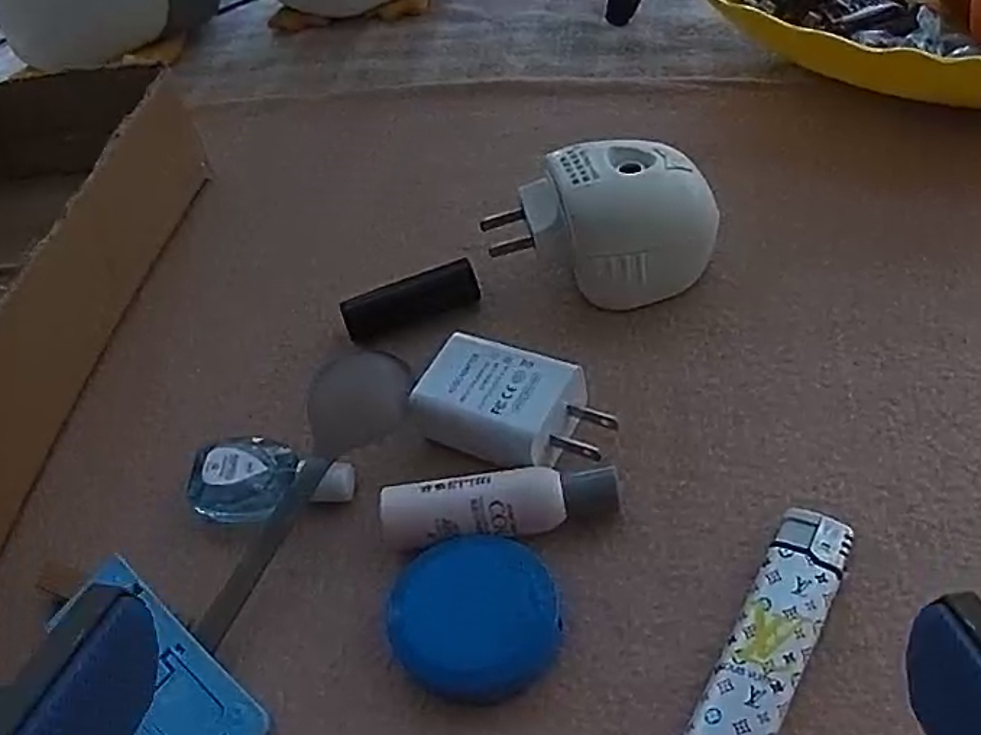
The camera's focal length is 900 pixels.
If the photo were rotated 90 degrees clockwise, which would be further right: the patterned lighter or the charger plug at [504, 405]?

the charger plug

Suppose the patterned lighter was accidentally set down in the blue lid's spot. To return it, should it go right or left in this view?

right

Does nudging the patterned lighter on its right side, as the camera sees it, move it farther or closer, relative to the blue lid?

closer

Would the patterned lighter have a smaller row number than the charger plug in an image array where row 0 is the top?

no

